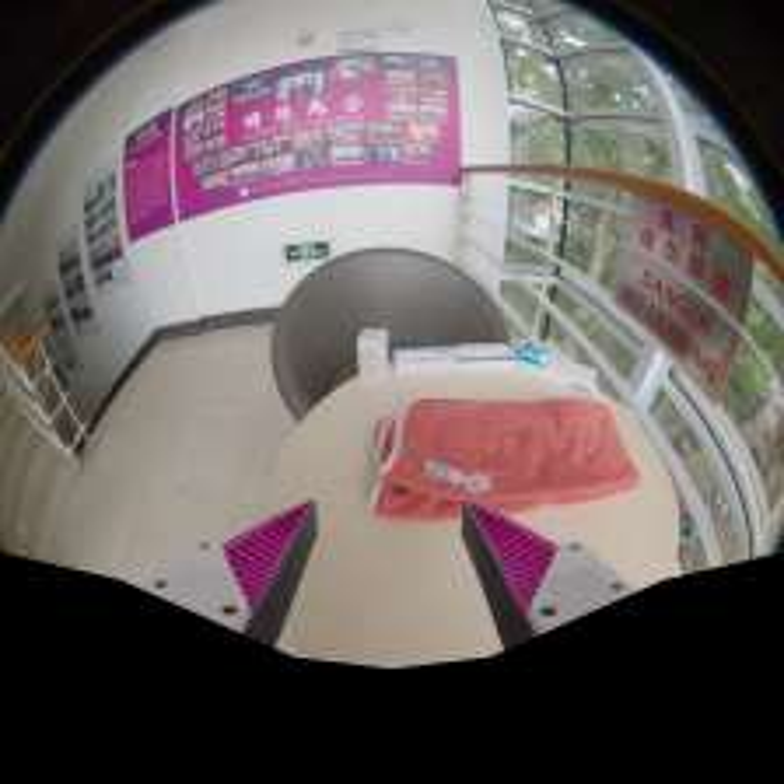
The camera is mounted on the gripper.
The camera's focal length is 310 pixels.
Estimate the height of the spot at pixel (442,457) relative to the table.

approximately 22 mm

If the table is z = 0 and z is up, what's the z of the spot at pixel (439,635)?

approximately 0 mm

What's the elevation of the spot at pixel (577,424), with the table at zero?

approximately 28 mm

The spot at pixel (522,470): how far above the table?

approximately 19 mm

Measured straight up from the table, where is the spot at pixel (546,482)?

approximately 22 mm

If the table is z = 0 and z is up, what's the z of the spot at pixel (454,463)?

approximately 20 mm

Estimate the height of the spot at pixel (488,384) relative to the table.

approximately 0 mm

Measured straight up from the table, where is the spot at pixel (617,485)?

approximately 20 mm

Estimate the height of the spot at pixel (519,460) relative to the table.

approximately 19 mm

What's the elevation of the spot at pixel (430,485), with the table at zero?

approximately 26 mm

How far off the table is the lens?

approximately 307 mm

